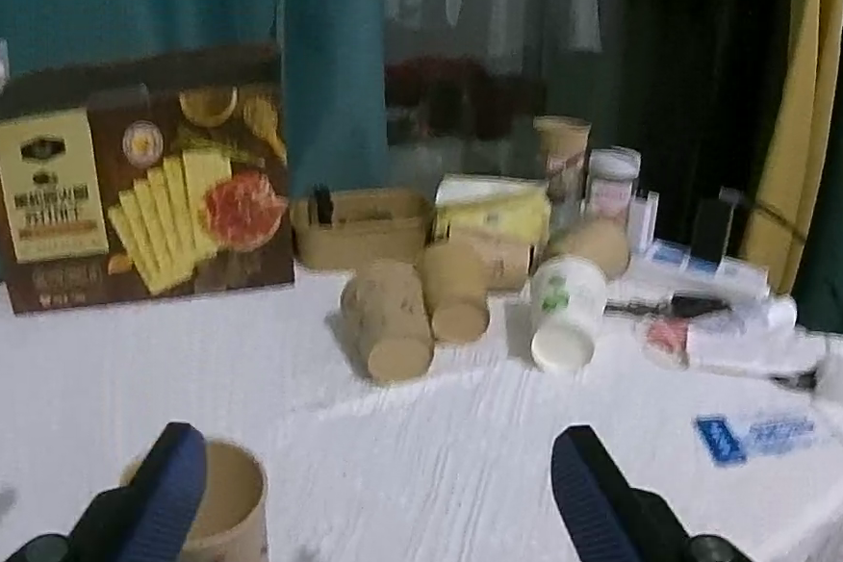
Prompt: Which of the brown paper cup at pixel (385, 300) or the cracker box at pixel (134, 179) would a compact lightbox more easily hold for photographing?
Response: the brown paper cup

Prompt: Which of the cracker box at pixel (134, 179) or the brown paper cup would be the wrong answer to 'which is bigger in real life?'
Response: the brown paper cup

